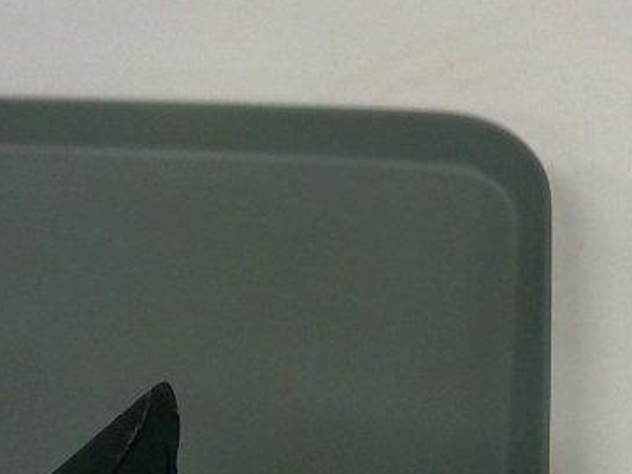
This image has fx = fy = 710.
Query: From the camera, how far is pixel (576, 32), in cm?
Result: 27.8
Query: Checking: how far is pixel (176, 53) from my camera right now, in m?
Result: 0.318
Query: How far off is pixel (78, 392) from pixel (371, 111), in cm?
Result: 13.0
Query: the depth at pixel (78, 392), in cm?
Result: 21.9
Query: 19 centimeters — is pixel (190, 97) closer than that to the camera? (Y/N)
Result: N.
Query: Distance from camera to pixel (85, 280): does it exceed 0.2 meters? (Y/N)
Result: Y.
